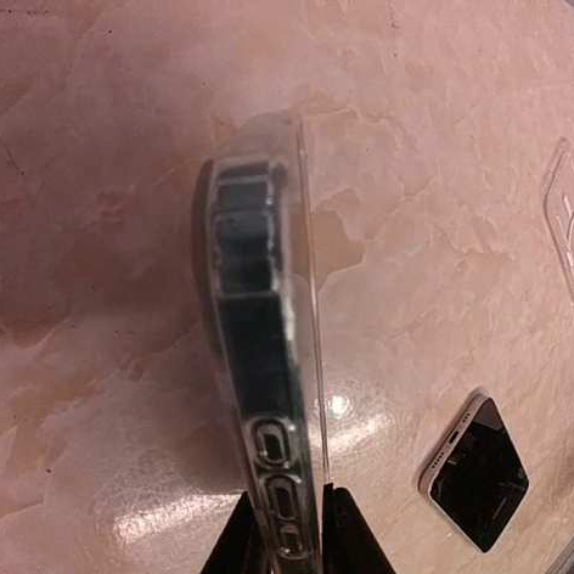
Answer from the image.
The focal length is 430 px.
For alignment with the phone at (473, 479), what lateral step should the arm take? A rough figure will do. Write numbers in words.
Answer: Right: twelve centimetres.
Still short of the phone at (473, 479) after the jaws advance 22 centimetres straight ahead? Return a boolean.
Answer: False
